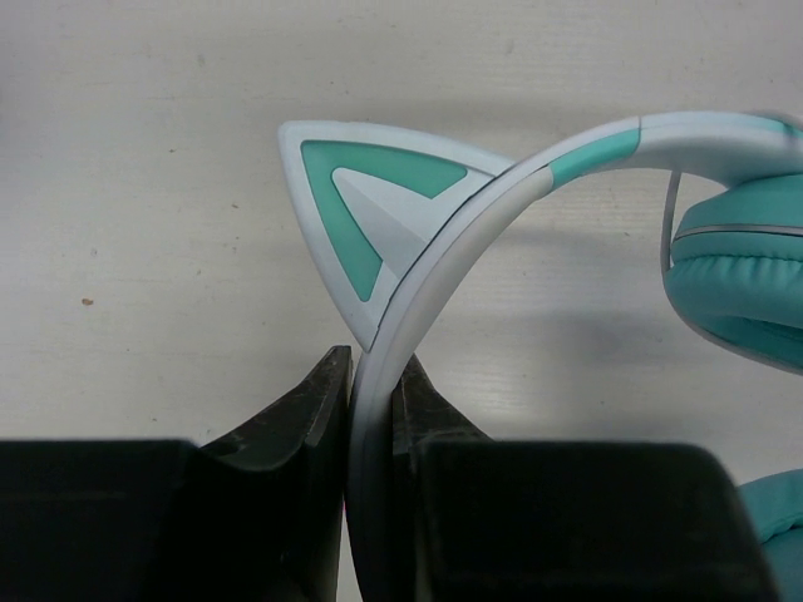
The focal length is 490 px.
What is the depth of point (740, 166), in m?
0.116
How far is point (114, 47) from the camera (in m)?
0.273
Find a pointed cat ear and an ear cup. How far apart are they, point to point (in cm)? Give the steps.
Pointed cat ear: pixel (374, 188), depth ≈ 10.9 cm
Ear cup: pixel (734, 282), depth ≈ 11.8 cm
Gap across the image ≈ 8.9 cm
Depth gap = 11.8 − 10.9 = 0.9 cm
Distance = √(gap across the image² + depth gap²) = √(8.9² + 0.9²) = 8.9 cm
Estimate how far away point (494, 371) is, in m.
0.272
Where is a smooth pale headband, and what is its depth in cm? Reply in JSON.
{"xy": [399, 207], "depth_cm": 10.9}
